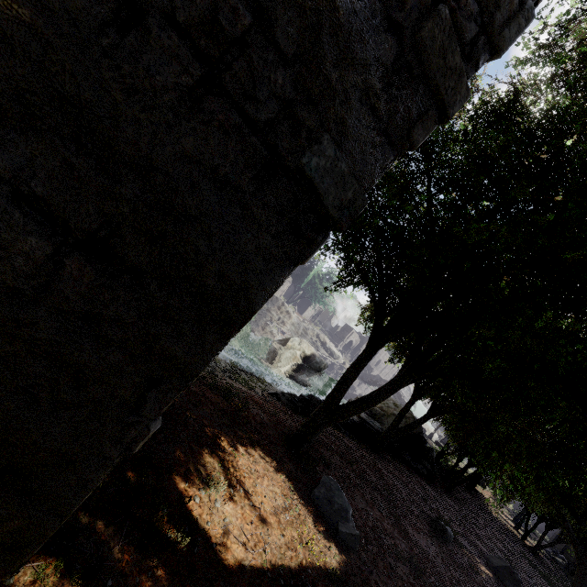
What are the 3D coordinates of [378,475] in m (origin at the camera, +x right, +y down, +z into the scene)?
(3.29, 7.07, 11.40)

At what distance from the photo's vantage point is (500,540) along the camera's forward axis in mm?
18141

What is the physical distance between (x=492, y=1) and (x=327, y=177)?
197 centimetres

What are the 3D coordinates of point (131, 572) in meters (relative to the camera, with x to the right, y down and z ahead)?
(-1.56, 2.70, 2.83)

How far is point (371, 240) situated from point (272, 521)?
20.8 ft

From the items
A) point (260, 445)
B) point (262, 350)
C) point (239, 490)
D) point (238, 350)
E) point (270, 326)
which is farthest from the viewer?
point (270, 326)

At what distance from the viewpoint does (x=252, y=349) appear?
26.4 meters

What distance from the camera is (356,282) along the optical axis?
358 inches

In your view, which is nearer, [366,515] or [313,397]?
[366,515]

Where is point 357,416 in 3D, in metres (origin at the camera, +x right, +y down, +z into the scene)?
(4.71, 9.12, 21.70)

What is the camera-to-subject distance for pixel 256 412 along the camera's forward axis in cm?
828

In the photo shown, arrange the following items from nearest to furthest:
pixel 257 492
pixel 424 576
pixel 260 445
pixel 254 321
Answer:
pixel 257 492 < pixel 260 445 < pixel 424 576 < pixel 254 321

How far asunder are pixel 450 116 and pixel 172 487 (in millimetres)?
5333

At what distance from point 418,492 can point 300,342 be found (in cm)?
1637

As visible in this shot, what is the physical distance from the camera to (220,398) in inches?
293

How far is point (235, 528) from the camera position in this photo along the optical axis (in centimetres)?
415

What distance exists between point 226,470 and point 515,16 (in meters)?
6.75

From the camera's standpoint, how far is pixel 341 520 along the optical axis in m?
6.11

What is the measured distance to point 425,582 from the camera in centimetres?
682

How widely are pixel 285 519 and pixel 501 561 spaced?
1314 cm

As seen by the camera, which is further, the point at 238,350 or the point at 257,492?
the point at 238,350

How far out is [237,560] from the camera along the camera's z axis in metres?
3.75
